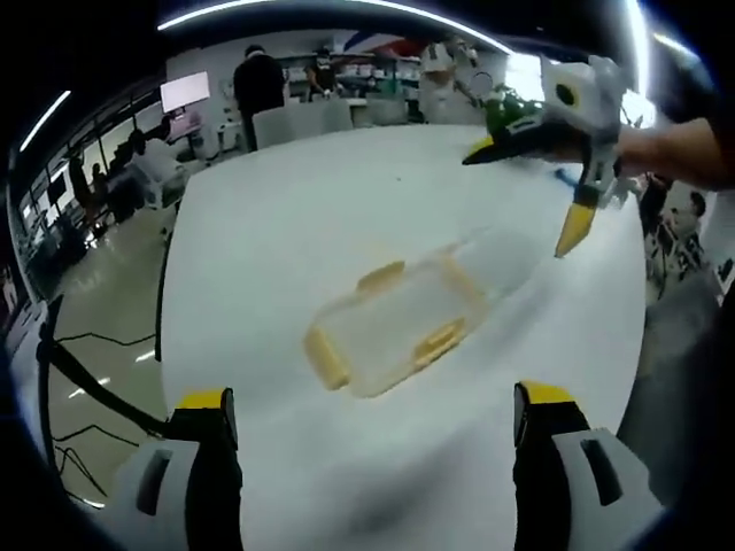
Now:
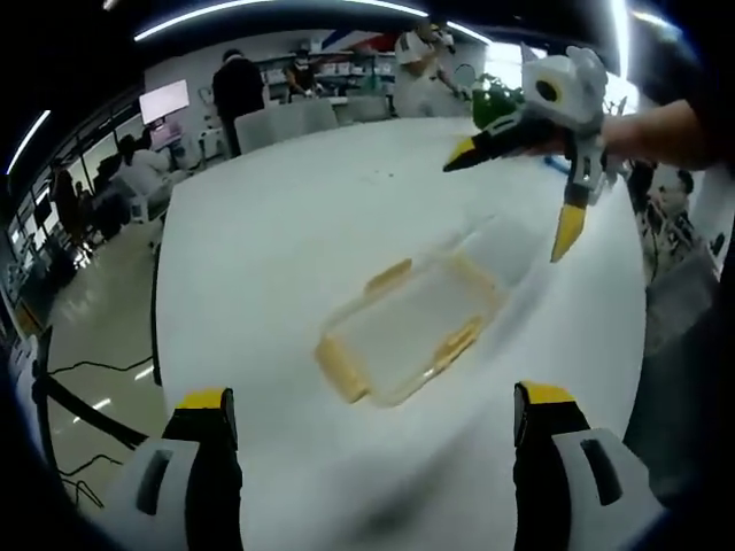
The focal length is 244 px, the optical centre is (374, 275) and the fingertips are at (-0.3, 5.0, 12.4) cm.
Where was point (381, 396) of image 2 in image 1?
[362, 387]
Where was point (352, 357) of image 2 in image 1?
[337, 348]
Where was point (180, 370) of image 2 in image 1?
[181, 347]
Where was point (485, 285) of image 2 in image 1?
[475, 291]
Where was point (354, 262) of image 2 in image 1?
[351, 260]
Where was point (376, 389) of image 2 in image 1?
[356, 380]
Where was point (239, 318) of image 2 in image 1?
[240, 306]
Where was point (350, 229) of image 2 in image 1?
[353, 229]
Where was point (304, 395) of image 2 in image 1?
[291, 382]
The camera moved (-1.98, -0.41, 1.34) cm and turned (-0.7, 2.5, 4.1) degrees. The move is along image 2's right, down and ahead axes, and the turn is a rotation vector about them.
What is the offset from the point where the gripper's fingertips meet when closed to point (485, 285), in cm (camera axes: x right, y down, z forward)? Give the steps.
Same point in image 1: (475, 291)
Lens distortion: small
Without the rotation = (475, 291) rotated by (0.7, -2.5, -4.1) degrees = (463, 281)
Disparity in x = 463 - 485 = -22 px
Pixels from centre = 463 - 374 = 89 px
Depth = (focal length * move right - pixels from centre * move ahead) / disparity = (244 * (-1.98) - 89 * 1.34) / (-22) = (-483.12 - 119.26) / (-22) = -602.38 / (-22) = 27.4 cm
Right of the camera ~ 13.4 cm
Down from the camera ~ 1.2 cm
From the fingertips = (right, down, depth) - fingertips = (13.4, 1.2, 27.4) - (-0.3, 5.0, 12.4) = (13.7, -3.8, 15.0) cm
Between the fingers? no
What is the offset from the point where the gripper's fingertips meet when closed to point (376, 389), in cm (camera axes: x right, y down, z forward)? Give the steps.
Same point in image 1: (356, 380)
Lens distortion: small
Without the rotation = (356, 380) rotated by (0.7, -2.5, -4.1) degrees = (353, 378)
Disparity in x = 353 - 376 = -23 px
Pixels from centre = 353 - 374 = -21 px
Depth = (focal length * move right - pixels from centre * move ahead) / disparity = (244 * (-1.98) - (-21) * 1.34) / (-23) = (-483.12 - (-28.14)) / (-23) = -454.98 / (-23) = 19.8 cm
Right of the camera ~ 0.1 cm
Down from the camera ~ 10.0 cm
From the fingertips = (right, down, depth) - fingertips = (0.1, 10.0, 19.8) - (-0.3, 5.0, 12.4) = (0.4, 5.0, 7.4) cm
Between the fingers? no
